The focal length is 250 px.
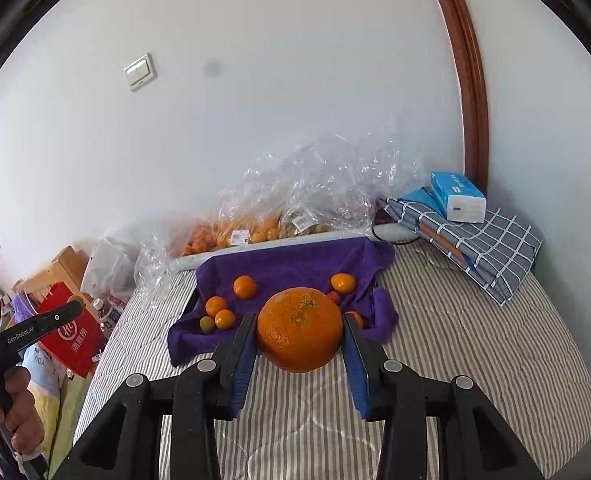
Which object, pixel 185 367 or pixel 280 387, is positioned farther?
pixel 185 367

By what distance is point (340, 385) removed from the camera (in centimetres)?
26.0

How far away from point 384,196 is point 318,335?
15.86 inches

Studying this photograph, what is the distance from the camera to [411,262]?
40.3cm

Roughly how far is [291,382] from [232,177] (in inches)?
19.39

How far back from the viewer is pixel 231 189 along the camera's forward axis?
23.17 inches

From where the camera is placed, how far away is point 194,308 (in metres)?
0.402

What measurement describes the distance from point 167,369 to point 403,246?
1.607ft

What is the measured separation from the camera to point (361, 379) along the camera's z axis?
7.2cm

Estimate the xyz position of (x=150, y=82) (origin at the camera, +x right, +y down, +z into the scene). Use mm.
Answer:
(-371, -414, 448)

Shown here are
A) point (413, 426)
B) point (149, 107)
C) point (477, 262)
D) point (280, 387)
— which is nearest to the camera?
point (413, 426)

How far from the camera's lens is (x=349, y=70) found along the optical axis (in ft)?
1.481

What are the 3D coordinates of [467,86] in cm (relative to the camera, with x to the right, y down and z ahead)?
(41.8, -39.3, 40.2)

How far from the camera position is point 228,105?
19.74 inches

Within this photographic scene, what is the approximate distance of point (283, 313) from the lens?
10.3 centimetres

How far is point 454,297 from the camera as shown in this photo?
0.313 meters

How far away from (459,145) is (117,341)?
97.9cm

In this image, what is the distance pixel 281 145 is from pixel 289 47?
0.247 m

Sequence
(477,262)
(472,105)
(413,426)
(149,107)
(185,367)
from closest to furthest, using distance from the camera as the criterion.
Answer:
(413,426)
(477,262)
(185,367)
(472,105)
(149,107)

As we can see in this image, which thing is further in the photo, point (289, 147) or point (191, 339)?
point (289, 147)

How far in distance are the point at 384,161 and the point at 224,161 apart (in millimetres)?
388

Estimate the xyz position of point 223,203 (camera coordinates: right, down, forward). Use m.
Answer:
(-0.182, -0.095, 0.601)
